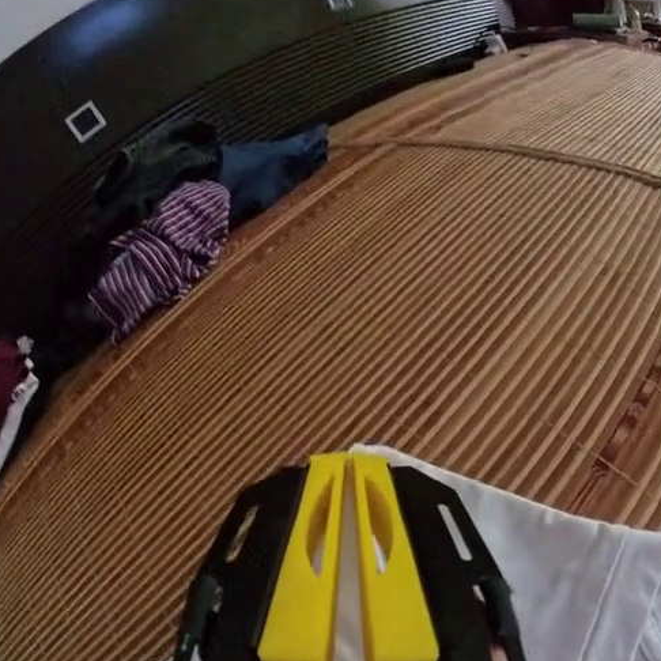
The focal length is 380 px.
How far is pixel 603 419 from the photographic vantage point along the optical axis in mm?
214

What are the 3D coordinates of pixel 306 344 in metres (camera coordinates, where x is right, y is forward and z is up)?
(-0.024, 0.386, -0.014)

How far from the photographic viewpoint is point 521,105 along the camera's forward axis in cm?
64.2

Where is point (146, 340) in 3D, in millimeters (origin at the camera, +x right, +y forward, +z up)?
(-271, 534, -6)

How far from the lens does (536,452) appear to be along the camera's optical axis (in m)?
0.221

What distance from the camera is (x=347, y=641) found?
7.16 inches

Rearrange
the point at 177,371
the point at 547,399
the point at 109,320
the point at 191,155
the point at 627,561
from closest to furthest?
the point at 627,561
the point at 547,399
the point at 177,371
the point at 109,320
the point at 191,155

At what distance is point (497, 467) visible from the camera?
0.227 meters

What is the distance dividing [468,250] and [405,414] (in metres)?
0.202

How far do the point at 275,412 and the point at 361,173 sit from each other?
0.450 metres

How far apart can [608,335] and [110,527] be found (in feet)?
1.618

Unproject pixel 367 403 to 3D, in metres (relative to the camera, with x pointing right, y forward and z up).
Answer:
(0.030, 0.304, -0.058)

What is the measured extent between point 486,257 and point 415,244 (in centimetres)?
8.7

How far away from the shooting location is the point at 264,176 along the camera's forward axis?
2.383ft

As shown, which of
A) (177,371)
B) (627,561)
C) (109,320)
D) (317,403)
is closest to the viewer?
(627,561)

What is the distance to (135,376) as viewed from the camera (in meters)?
0.492

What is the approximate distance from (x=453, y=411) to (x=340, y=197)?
16.43 inches

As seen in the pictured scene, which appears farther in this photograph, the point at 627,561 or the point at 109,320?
the point at 109,320

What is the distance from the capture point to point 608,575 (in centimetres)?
14.3

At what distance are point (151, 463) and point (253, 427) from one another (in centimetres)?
12.6

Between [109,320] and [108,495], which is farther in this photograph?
[109,320]

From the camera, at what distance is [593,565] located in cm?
15.1

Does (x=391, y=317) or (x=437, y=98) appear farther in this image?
(x=437, y=98)
